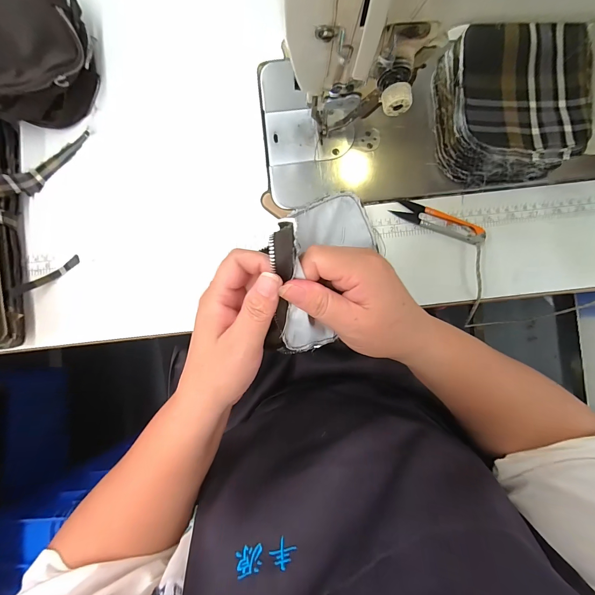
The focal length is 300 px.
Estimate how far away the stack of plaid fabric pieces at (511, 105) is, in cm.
31.3
